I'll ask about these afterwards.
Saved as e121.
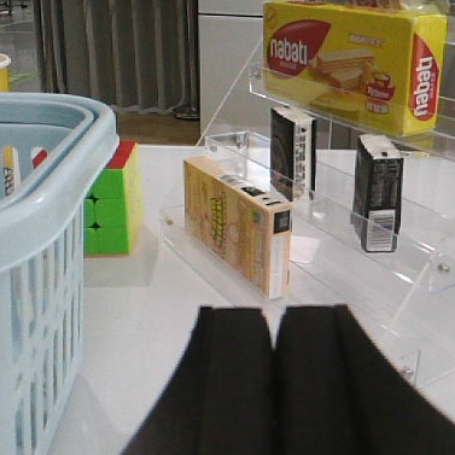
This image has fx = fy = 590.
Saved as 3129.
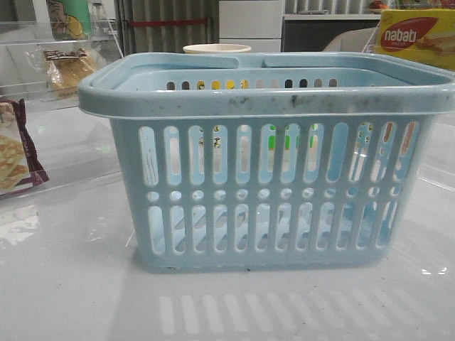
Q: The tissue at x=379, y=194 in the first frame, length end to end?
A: Approximately 0.084 meters
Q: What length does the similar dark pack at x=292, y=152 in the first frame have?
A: Approximately 0.079 meters
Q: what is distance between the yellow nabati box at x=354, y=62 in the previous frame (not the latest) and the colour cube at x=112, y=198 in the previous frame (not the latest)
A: Approximately 0.250 meters
